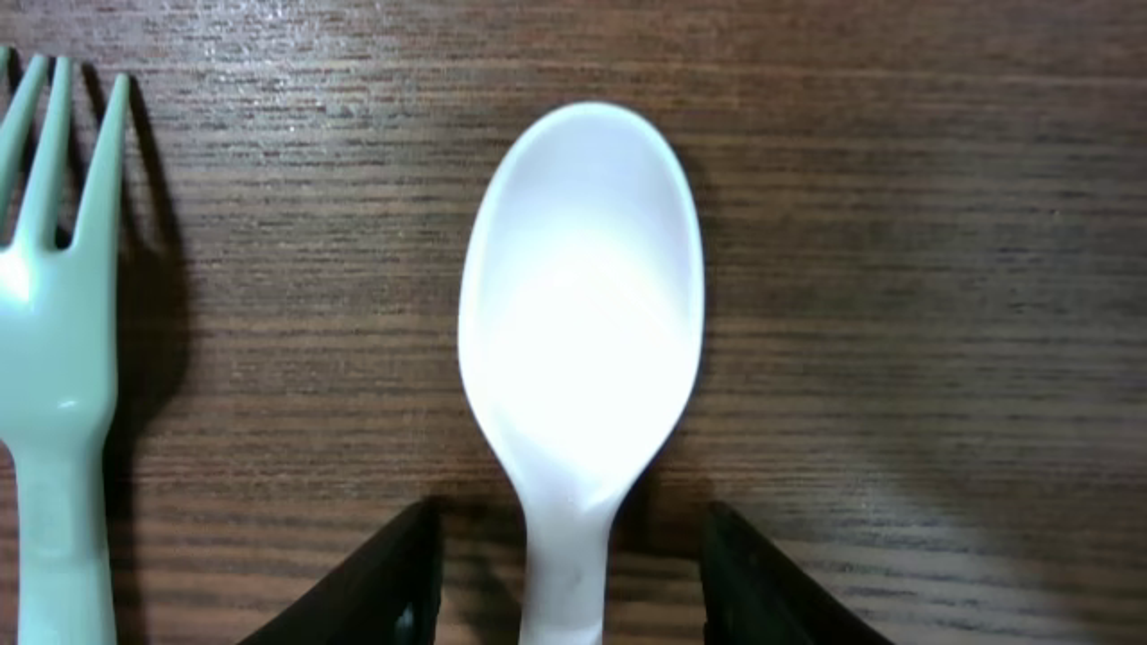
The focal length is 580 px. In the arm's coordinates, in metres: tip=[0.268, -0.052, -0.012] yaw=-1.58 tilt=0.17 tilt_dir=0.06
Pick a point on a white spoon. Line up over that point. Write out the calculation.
White spoon: pixel (583, 276)
Where the gripper would land: (569, 529)
Gap right in the picture ≈ 0.002 m
Gap up in the picture ≈ 0.043 m
Picture right, in the arm's axes = (cos(yaw), sin(yaw)) = (cos(-1.58), sin(-1.58)) = (-0.009, -1.000)
Picture up, in the arm's axes = (-sin(yaw), cos(yaw)) = (1.000, -0.009)
Move = gap right × picture right + gap up × picture up = 0.002 × (-0.009, -1.000) + 0.043 × (1.000, -0.009) = (0.043, -0.002) m
Target = tip + move = (0.268, -0.052) + (0.043, -0.002) = (0.311, -0.054) m
Length of the move = √(0.043² + (-0.002)²) = 0.043 m
Lined up to begin with (within 0.02 m)? 0.043 ≥ 0.02, so no
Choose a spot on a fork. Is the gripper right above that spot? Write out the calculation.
Fork: pixel (58, 280)
Where the gripper would land: (569, 529)
Gap right in the picture ≈ -0.067 m
Gap up in the picture ≈ 0.042 m
Picture right, in the arm's axes = (cos(yaw), sin(yaw)) = (cos(-1.58), sin(-1.58)) = (-0.009, -1.000)
Picture up, in the arm's axes = (-sin(yaw), cos(yaw)) = (1.000, -0.009)
Move = gap right × picture right + gap up × picture up = -0.067 × (-0.009, -1.000) + 0.042 × (1.000, -0.009) = (0.043, 0.067) m
Target = tip + move = (0.268, -0.052) + (0.043, 0.067) = (0.311, 0.015) m
Length of the move = √(0.043² + 0.067²) = 0.080 m
Lined up (within 0.02 m)? 0.080 ≥ 0.02, so no
